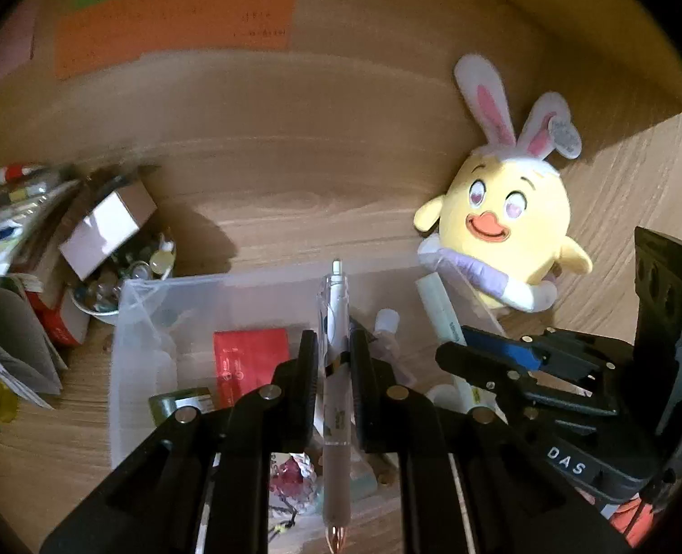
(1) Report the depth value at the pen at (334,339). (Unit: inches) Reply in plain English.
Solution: Along the camera's viewing axis, the pen at (334,339) is 4.8 inches out.
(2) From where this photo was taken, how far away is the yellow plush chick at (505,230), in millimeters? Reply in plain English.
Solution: Seen from the camera, the yellow plush chick at (505,230) lies at a depth of 229 millimeters.
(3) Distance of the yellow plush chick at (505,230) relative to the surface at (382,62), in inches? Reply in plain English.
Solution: Measured point to point, the surface at (382,62) and the yellow plush chick at (505,230) are 7.7 inches apart.
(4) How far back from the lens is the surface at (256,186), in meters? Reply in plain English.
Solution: The surface at (256,186) sits 0.246 meters from the camera.
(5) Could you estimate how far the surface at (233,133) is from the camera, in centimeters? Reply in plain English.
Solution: The camera is separated from the surface at (233,133) by 20.1 centimeters.
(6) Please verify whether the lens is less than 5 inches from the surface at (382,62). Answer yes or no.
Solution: No
